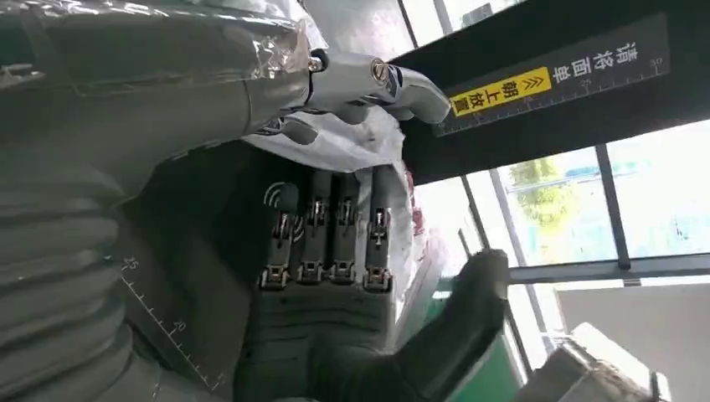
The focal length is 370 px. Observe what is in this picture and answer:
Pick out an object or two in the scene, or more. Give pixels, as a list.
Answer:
- parcel (360, 142)

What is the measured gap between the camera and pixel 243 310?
0.717 feet

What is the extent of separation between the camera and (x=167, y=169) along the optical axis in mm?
193
